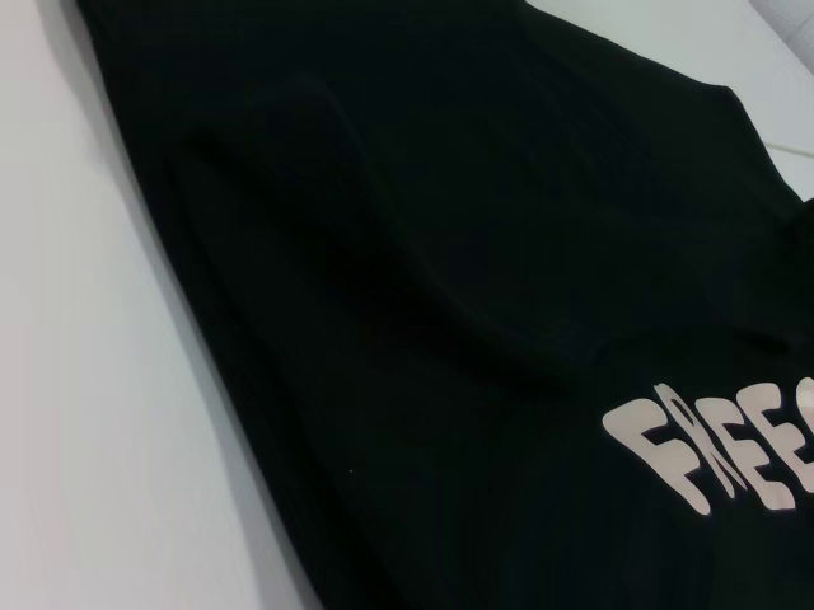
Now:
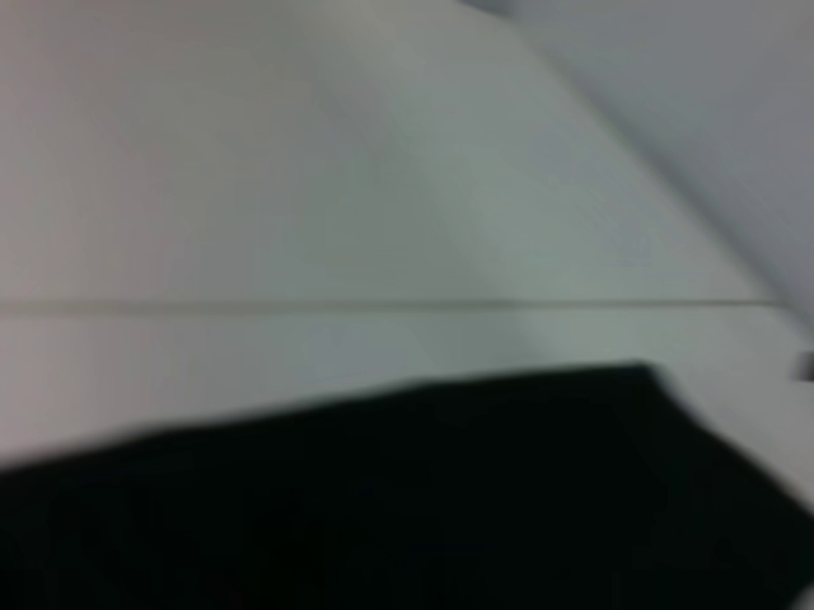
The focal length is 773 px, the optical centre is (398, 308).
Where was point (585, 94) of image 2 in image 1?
out of view
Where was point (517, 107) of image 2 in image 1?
out of view
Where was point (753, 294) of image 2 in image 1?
out of view
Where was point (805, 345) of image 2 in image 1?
out of view
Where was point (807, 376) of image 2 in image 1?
out of view
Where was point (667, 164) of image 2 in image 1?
out of view
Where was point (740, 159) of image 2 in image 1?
out of view
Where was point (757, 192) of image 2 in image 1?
out of view
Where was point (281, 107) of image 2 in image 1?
out of view
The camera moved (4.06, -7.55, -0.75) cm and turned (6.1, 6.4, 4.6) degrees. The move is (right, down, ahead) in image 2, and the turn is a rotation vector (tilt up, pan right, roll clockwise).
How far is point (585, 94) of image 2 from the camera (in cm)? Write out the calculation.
In image 1: out of view, so can't triangulate
Depth by eye ≈ 100.9 cm
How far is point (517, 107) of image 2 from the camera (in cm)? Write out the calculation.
In image 1: out of view, so can't triangulate
Depth by eye ≈ 92.8 cm
